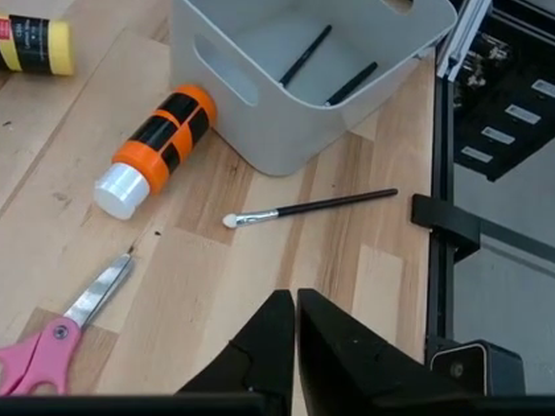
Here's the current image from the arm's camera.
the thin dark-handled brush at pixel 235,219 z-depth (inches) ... 11
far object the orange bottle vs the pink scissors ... orange bottle
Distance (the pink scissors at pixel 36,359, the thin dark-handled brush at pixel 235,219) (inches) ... 5
